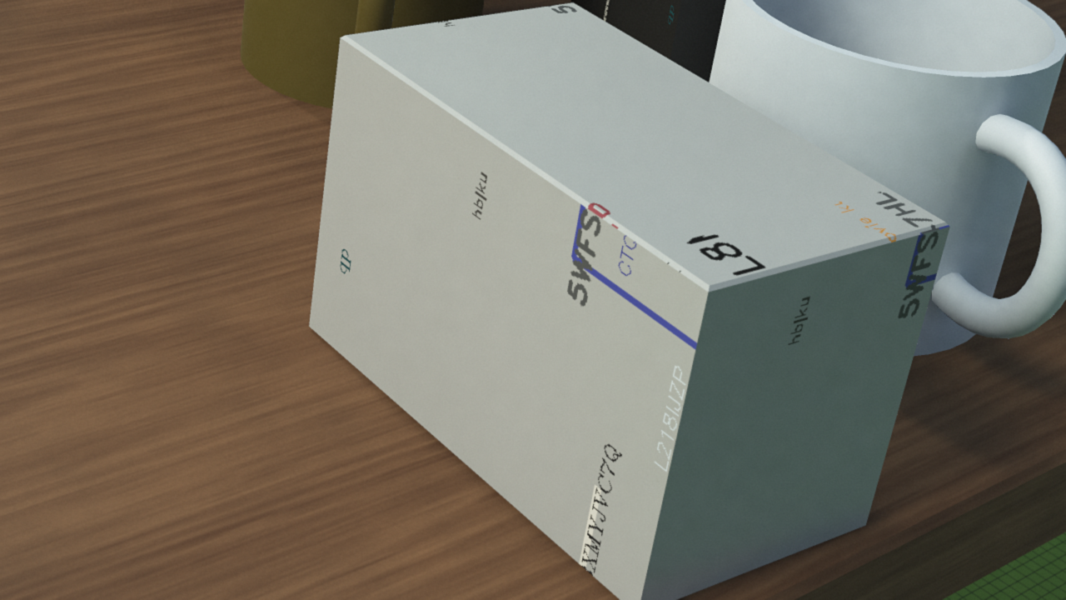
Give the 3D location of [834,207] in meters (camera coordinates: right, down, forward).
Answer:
(0.061, -0.019, 0.402)

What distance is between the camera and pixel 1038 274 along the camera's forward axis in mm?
471

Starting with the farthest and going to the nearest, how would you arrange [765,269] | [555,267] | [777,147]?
[777,147]
[555,267]
[765,269]

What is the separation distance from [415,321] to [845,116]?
0.12 meters

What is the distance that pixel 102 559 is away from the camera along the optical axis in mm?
391

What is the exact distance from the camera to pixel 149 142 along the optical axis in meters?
0.56

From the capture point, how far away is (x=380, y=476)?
0.43 m

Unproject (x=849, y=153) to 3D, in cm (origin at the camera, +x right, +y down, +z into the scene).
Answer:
(7.7, -3.6, 48.4)

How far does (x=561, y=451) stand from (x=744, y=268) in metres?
0.06

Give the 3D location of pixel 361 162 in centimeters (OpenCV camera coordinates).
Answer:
(-3.9, -3.1, 44.7)

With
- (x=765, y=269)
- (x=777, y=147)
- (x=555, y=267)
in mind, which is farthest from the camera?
(x=777, y=147)

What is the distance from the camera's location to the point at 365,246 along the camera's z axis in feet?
1.48

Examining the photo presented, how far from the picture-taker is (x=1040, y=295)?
471mm

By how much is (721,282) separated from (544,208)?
0.05m

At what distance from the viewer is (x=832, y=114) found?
48.1 cm

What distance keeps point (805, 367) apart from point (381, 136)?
11.0cm

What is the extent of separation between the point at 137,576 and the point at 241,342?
93mm

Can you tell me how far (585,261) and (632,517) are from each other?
5.2cm

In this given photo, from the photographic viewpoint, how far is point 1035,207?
608mm

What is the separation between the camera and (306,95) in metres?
0.59

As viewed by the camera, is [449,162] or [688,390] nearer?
[688,390]
